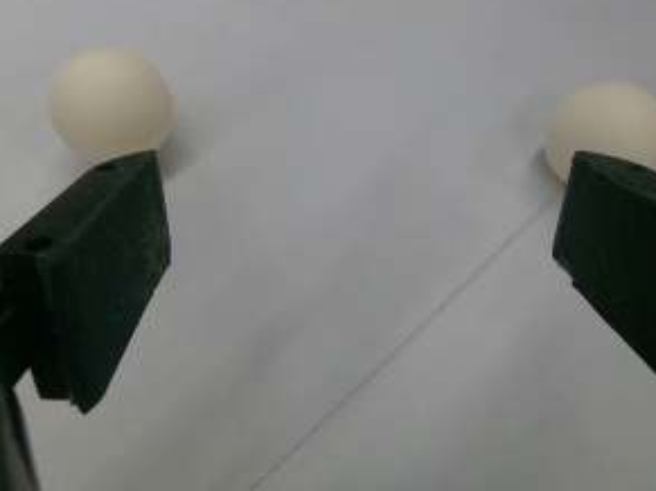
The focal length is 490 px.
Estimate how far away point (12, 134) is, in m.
0.19
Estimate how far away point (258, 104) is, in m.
0.20
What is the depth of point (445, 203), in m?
0.18
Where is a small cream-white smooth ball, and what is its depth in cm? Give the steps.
Pixel: (111, 97)
Endpoints: (53, 115), (167, 88)
Apparent size = √((167 − 53)² + (115 − 88)²) = 117 px
Real size ≈ 3.7 cm
Distance = focal length × real size / apparent size = 490 × 3.7 / 117 = 15.5 cm
